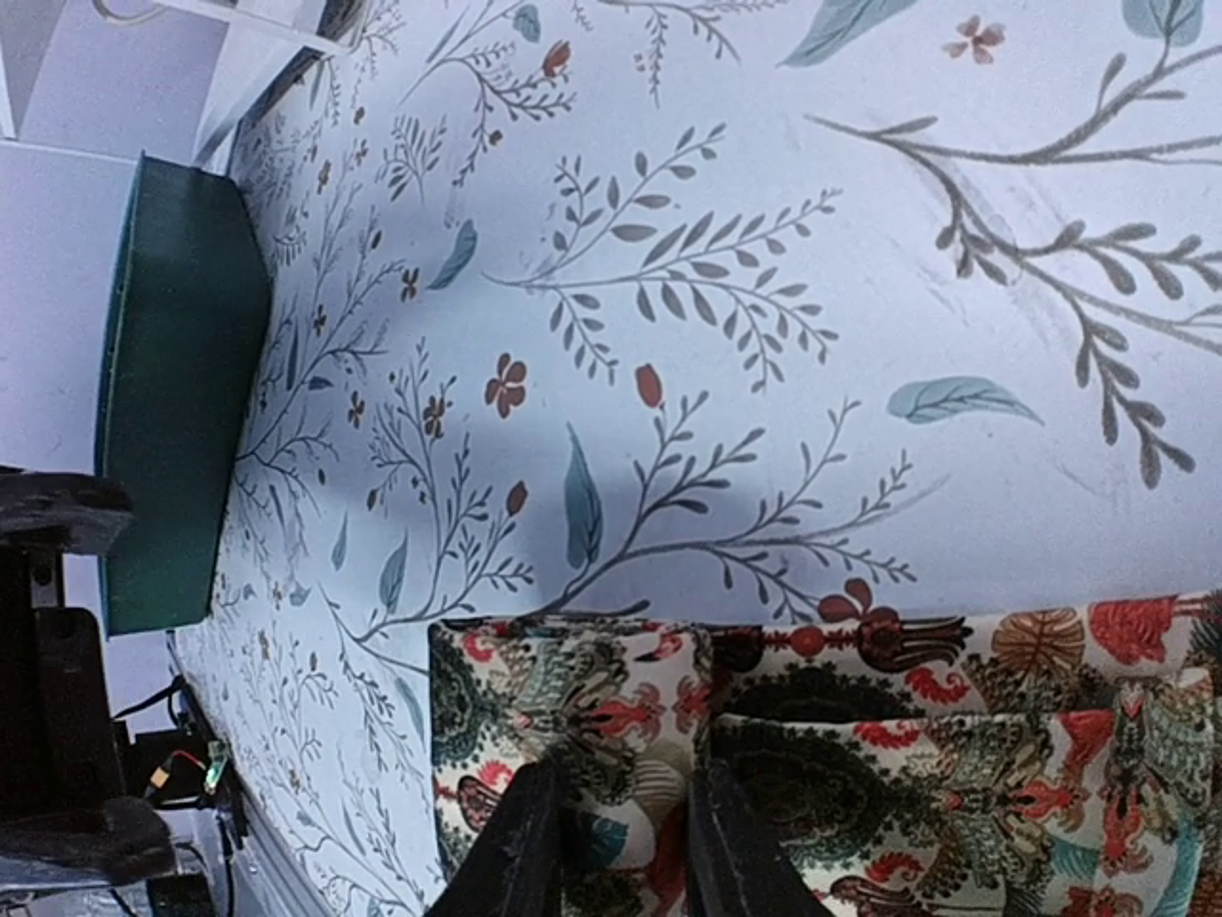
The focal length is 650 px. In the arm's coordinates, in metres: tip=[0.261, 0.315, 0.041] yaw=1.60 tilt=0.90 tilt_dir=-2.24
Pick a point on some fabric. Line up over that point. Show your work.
Fabric: at (1012, 765)
Spot straight below the gripper: (623, 787)
Error right in the image ~ 0.055 m
Error up in the image ~ 0.006 m
Image right, in the arm's axes = (cos(yaw), sin(yaw)) = (cos(1.60), sin(1.60)) = (-0.029, 1.000)
Image up, in the arm's axes = (-sin(yaw), cos(yaw)) = (-1.000, -0.029)
Move = error right * image right + error up * image up = 0.055 * (-0.029, 1.000) + 0.006 * (-1.000, -0.029) = (-0.008, 0.055) m
Target = tip + move = (0.261, 0.315) + (-0.008, 0.055) = (0.253, 0.370) m
Length of the move = sqrt((-0.008)**2 + 0.055**2) = 0.056 m
Lined up already (within 0.02 m)? 0.056 >= 0.02, so no
